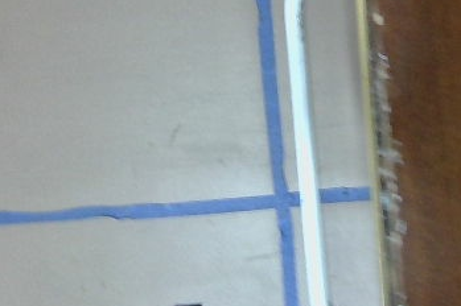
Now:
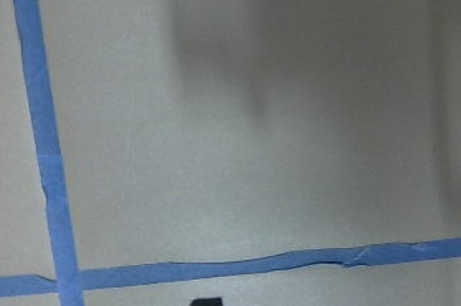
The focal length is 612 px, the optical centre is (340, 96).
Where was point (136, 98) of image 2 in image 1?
out of view
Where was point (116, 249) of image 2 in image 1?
out of view
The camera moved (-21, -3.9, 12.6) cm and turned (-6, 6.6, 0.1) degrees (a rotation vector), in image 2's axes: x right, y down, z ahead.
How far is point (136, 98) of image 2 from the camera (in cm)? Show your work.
In image 1: out of view, so can't triangulate
Depth by eye ≈ 26.8 cm
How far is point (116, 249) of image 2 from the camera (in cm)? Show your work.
In image 1: out of view, so can't triangulate
Depth by eye ≈ 28.1 cm
